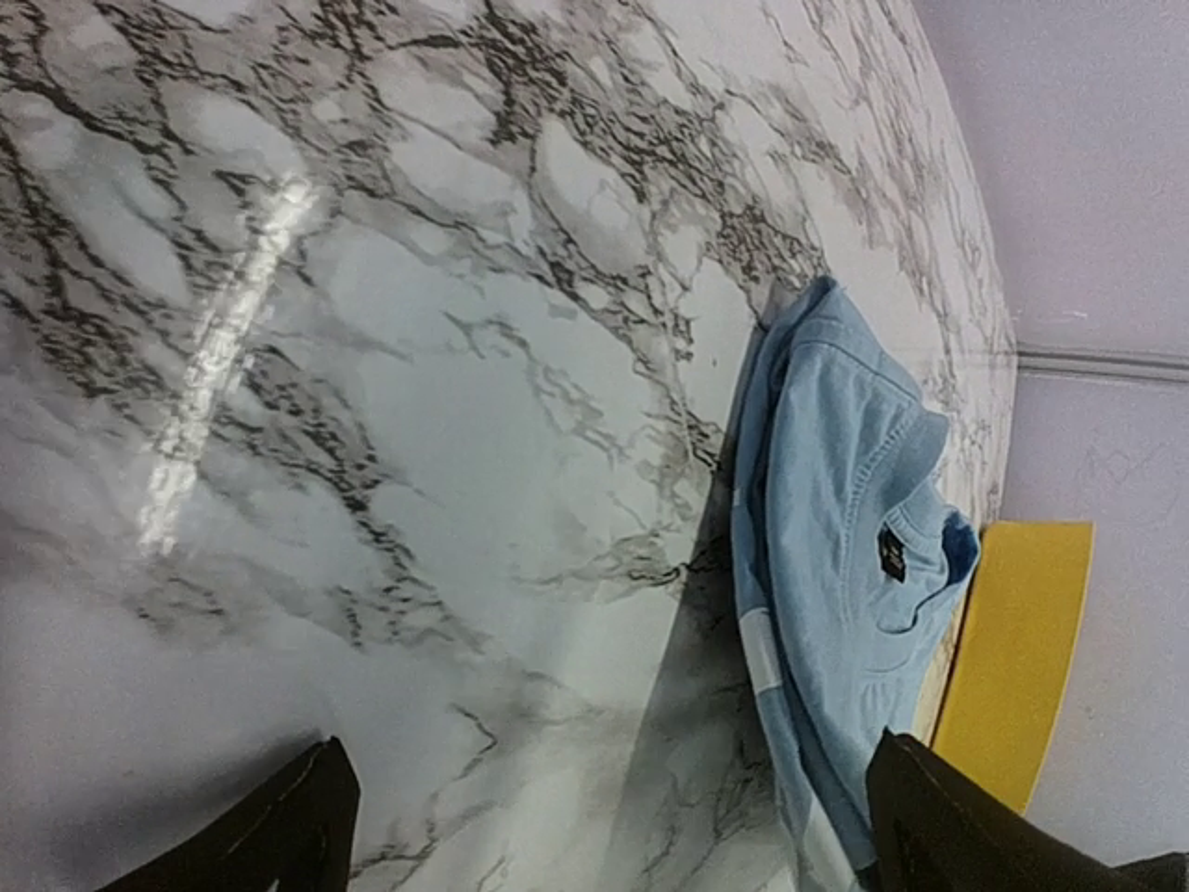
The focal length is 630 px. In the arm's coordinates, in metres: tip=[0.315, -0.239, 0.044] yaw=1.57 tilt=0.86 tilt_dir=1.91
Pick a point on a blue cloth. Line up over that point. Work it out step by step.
Blue cloth: pixel (840, 441)
Going straight down, the gripper lands at: (474, 701)
Error right in the image ~ 0.123 m
Error up in the image ~ 0.040 m
Image right, in the arm's axes = (cos(yaw), sin(yaw)) = (cos(1.57), sin(1.57)) = (0.001, 1.000)
Image up, in the arm's axes = (-sin(yaw), cos(yaw)) = (-1.000, 0.001)
Move = error right * image right + error up * image up = 0.123 * (0.001, 1.000) + 0.040 * (-1.000, 0.001) = (-0.040, 0.123) m
New position = tip + move = (0.315, -0.239) + (-0.040, 0.123) = (0.275, -0.116) m
Length of the move = sqrt((-0.040)**2 + 0.123**2) = 0.129 m
Lined up already (within 0.02 m)? 0.129 >= 0.02, so no
